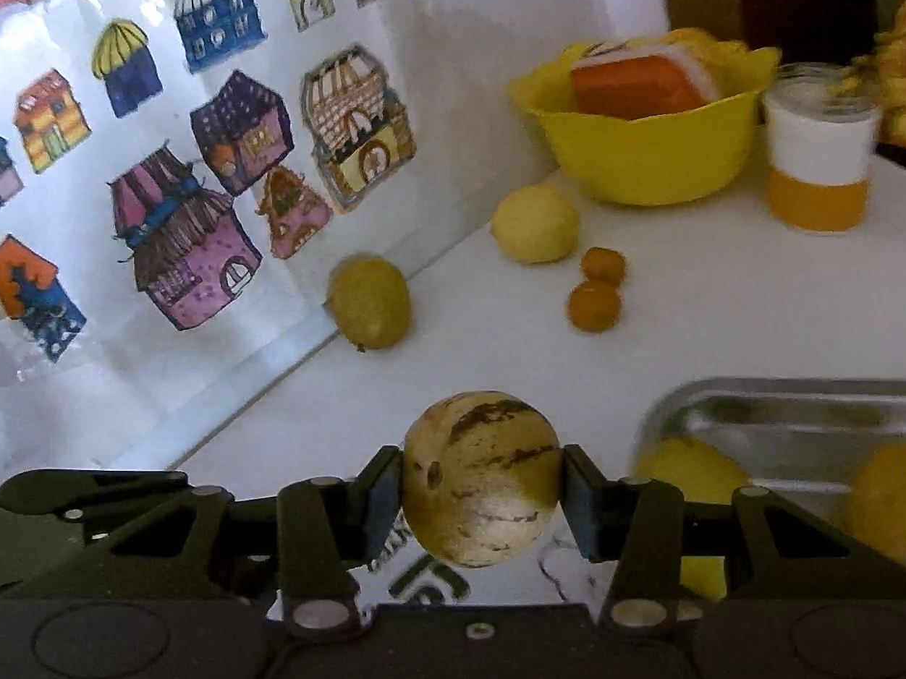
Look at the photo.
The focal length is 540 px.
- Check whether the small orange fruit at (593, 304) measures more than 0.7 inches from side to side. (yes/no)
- yes
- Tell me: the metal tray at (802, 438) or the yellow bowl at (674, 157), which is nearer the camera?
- the metal tray
